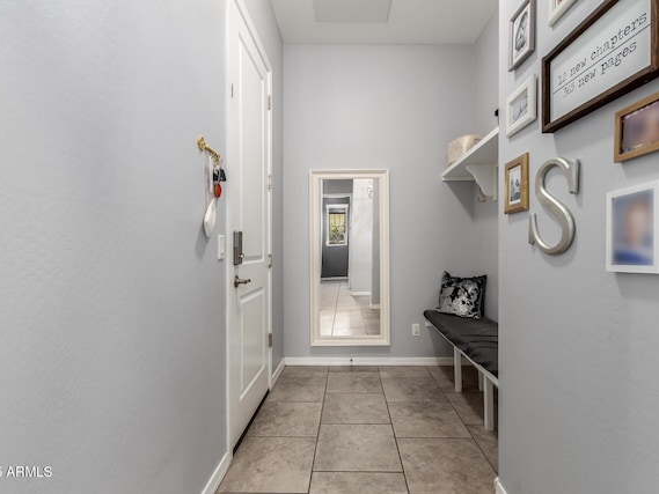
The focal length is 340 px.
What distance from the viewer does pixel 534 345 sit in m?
1.16

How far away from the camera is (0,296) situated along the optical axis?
0.61 meters

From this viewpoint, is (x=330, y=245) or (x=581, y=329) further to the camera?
(x=330, y=245)

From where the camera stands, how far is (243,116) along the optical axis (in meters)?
1.99

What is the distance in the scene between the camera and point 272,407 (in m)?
2.30

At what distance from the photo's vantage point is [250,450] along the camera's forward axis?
1823 millimetres

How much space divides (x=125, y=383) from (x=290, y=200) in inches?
92.4

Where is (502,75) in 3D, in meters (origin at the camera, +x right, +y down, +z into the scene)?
(0.73, -0.72, 1.42)

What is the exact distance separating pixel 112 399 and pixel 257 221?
4.94 ft

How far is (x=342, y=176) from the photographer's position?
3117mm

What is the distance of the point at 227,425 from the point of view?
1.69 meters

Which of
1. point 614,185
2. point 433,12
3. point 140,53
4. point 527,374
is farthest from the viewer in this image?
point 433,12

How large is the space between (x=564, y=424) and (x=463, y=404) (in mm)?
1442

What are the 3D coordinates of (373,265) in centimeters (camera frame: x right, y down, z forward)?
(42, 17, 319)

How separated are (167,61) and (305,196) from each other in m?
2.01

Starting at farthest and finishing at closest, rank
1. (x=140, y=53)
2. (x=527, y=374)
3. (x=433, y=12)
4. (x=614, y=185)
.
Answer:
(x=433, y=12)
(x=527, y=374)
(x=140, y=53)
(x=614, y=185)

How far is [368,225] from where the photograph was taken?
3153mm

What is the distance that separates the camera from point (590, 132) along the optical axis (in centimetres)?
89

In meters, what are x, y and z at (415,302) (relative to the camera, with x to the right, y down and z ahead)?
(0.78, 0.51, 3.09)

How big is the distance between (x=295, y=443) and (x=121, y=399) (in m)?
1.22

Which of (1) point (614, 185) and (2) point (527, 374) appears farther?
(2) point (527, 374)

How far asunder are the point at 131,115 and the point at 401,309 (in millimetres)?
2618

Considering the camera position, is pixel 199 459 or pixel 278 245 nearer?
pixel 199 459
